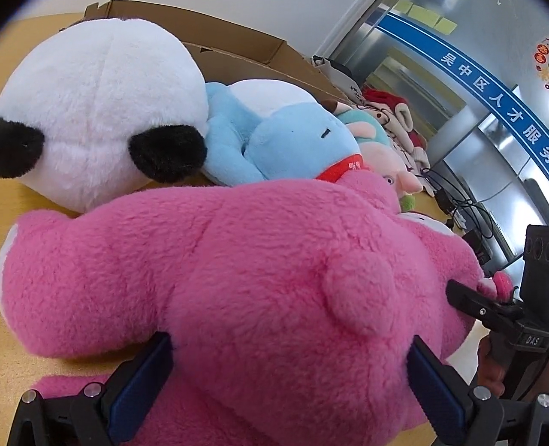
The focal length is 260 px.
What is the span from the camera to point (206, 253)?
0.094 metres

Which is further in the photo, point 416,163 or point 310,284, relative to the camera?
point 416,163

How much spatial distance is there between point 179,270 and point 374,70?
3.419ft

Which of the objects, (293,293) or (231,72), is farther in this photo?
(231,72)

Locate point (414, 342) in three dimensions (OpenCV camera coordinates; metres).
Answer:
(0.056, 0.047, 0.087)

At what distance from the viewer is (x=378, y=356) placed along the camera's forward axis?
7.9 centimetres

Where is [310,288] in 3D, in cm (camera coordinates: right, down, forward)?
(1.2, 2.2, 8.5)

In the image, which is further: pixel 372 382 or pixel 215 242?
pixel 215 242

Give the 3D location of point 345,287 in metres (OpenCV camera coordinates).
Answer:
(0.023, 0.021, 0.082)

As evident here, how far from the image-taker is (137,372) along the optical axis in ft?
0.228

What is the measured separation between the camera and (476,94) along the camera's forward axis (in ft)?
1.869

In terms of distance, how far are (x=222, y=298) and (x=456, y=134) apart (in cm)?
88.3

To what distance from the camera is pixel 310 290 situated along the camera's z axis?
0.278ft

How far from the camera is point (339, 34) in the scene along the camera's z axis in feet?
2.949

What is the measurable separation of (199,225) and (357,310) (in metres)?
0.066

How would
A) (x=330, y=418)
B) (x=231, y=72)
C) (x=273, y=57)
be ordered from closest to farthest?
(x=330, y=418)
(x=231, y=72)
(x=273, y=57)

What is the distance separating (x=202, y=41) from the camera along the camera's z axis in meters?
0.465

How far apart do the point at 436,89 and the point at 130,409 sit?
0.988 meters

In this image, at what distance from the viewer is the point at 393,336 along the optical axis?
8.3 cm

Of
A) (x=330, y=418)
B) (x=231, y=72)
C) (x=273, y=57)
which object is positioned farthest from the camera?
(x=273, y=57)

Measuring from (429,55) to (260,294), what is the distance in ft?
3.240

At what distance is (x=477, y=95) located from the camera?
567mm

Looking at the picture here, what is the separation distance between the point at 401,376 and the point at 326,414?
3.4cm
